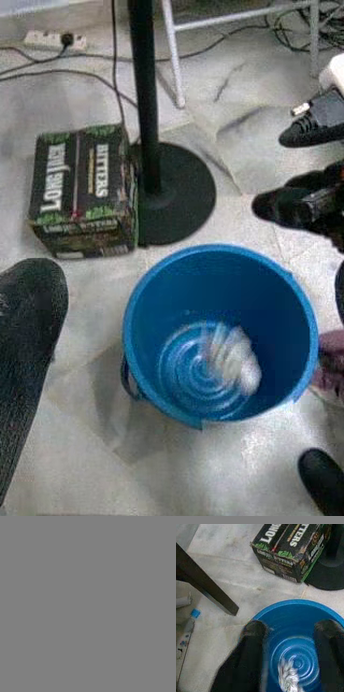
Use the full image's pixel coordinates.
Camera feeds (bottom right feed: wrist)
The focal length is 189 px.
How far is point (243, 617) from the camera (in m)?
0.710
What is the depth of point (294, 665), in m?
0.624
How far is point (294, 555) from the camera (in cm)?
56.9
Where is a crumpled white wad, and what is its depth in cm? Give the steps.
Location: (290, 683)
Opposite edges: (279, 683), (298, 676)
Size in pixels = √((298 − 279)² + (683 − 676)²) = 20 px
Real size ≈ 6.7 cm
Distance = focal length × real size ÷ size in pixels = 189 × 6.7 ÷ 20 = 63.3 cm
